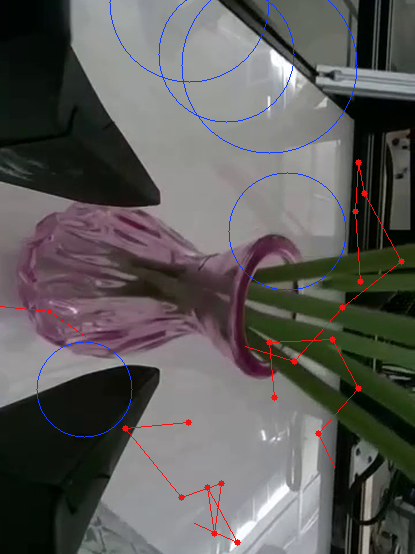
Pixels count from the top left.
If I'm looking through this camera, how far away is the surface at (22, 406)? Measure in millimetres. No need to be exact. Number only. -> 85
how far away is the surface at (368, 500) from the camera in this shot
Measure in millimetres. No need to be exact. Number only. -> 496
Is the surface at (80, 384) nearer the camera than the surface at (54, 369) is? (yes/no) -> Yes
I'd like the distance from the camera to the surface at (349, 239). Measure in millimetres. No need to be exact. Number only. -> 449
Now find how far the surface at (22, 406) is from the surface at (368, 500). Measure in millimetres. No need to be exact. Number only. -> 546
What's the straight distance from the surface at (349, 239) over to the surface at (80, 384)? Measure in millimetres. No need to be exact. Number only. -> 416
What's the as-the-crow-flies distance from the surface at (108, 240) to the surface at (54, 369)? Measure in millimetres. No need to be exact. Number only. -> 87
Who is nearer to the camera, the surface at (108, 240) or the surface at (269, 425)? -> surface at (108, 240)
